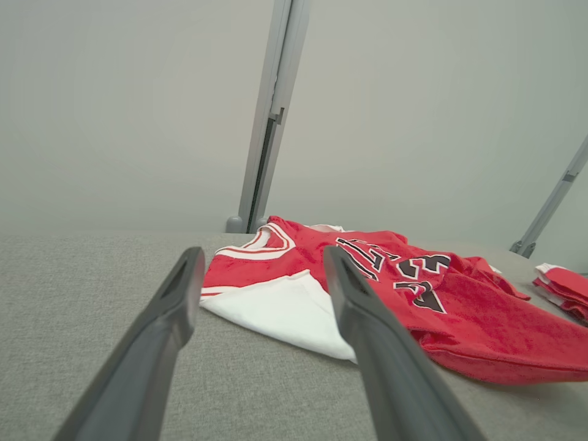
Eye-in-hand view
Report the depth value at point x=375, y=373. Maybe 7 cm.
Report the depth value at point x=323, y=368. Maybe 22 cm.
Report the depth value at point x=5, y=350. Maybe 17 cm.
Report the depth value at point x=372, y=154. Maybe 77 cm.
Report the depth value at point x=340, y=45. Maybe 62 cm.
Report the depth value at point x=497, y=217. Maybe 101 cm.
